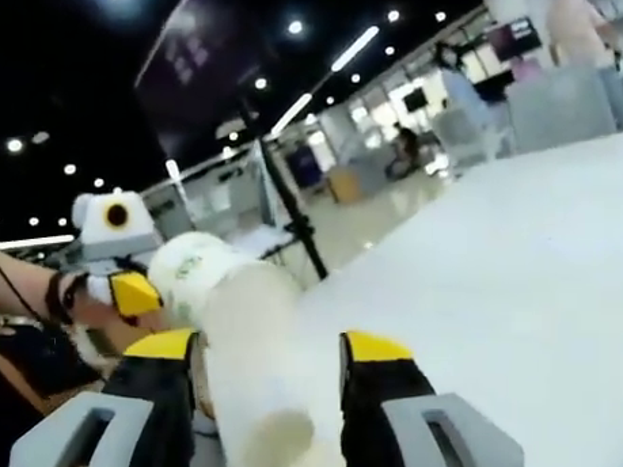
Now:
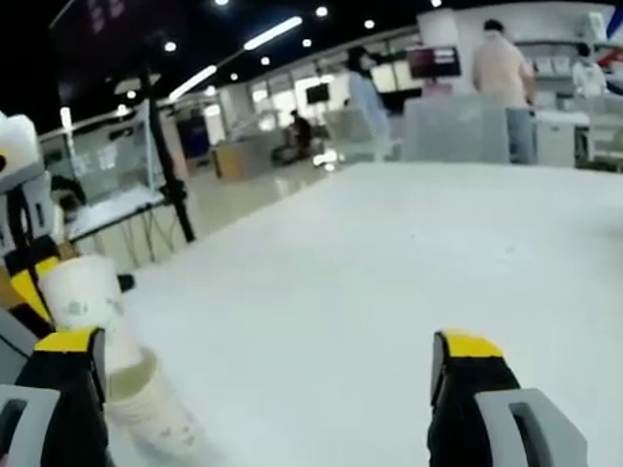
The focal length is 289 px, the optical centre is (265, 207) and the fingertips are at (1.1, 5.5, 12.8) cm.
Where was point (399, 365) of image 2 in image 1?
[558, 387]
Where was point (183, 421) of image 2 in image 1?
out of view
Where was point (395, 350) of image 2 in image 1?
[553, 371]
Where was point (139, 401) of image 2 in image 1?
out of view
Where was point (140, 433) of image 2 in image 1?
out of view
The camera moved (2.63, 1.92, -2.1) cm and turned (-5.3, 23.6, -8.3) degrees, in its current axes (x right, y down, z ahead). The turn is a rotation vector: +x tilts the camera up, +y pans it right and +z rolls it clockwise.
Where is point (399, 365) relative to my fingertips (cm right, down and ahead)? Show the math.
Same point in image 1: (558, 387)
Lens distortion: too large to triangulate
Depth by eye ≈ 25.1 cm
Right of the camera ≈ 14.3 cm
Down from the camera ≈ 17.0 cm
Offset = (right, down, depth) - fingertips = (14.3, 17.0, 25.1) - (1.1, 5.5, 12.8) = (13.2, 11.5, 12.3) cm
Between the fingers? no
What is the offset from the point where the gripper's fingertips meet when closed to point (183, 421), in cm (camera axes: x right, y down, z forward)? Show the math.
Same point in image 1: out of view, so can't triangulate
Depth by eye ≈ 19.9 cm
Right of the camera ≈ -7.4 cm
Down from the camera ≈ 19.2 cm
Offset = (right, down, depth) - fingertips = (-7.4, 19.2, 19.9) - (1.1, 5.5, 12.8) = (-8.5, 13.7, 7.1) cm
Between the fingers? no
